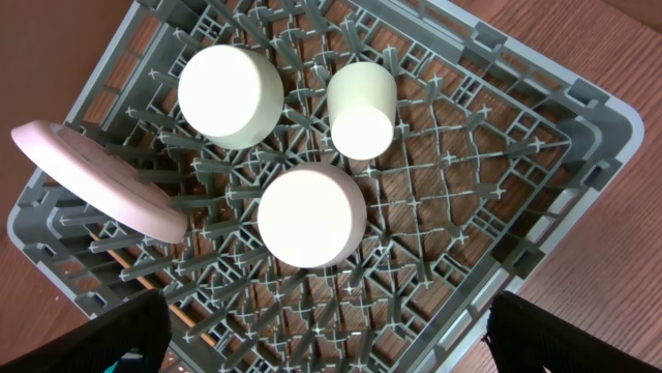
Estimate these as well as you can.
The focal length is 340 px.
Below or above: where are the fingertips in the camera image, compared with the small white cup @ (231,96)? The fingertips appear below the small white cup @ (231,96) in the camera image.
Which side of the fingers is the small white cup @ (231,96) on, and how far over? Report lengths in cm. It's 10.5 cm to the left.
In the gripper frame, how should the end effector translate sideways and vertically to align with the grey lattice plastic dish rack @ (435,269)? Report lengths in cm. It's 12.3 cm to the right and 17.8 cm down.
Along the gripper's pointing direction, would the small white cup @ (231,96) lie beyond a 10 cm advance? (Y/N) Y
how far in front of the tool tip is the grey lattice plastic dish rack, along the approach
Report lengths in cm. Looks like 24.0 cm.
